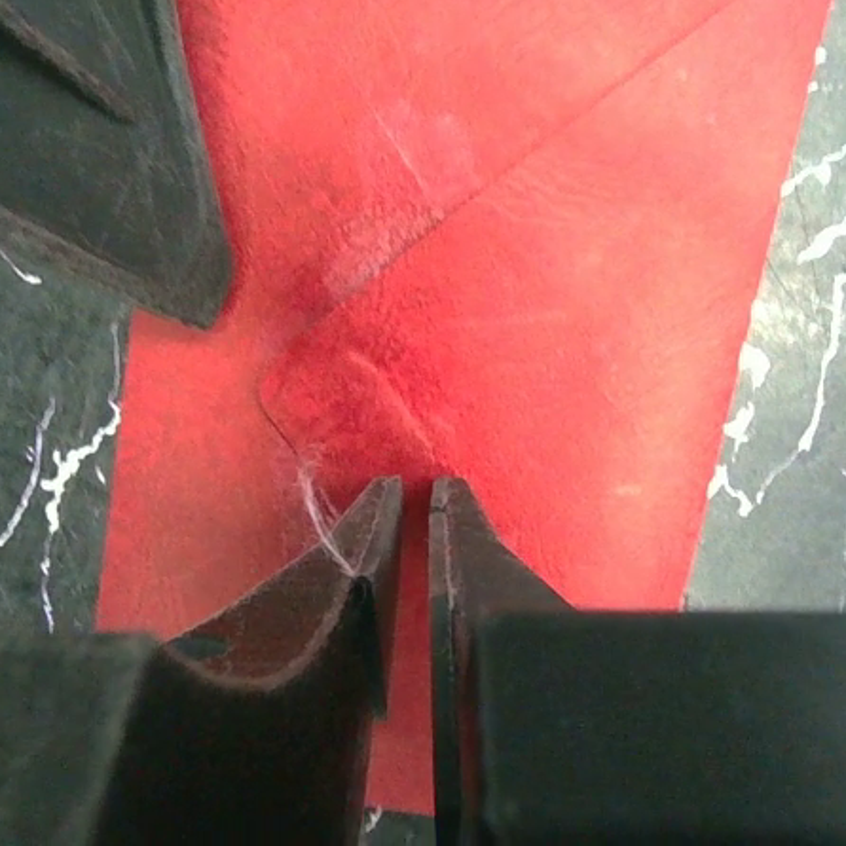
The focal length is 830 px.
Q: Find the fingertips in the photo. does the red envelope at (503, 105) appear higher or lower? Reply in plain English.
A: The red envelope at (503, 105) is higher in the photo.
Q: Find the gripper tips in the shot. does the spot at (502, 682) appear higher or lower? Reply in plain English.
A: In the shot, the spot at (502, 682) appears lower than the gripper tips.
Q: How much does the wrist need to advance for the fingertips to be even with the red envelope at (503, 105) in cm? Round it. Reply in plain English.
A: 5 centimeters from the fingertips.
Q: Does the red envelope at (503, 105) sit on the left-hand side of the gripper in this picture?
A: No.
